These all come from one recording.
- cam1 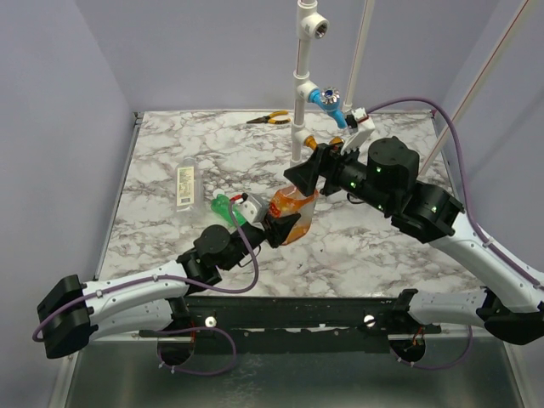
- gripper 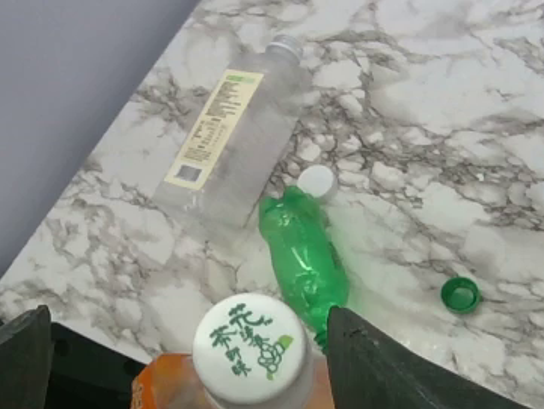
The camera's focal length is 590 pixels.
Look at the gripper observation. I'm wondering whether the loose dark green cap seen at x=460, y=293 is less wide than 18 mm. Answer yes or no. no
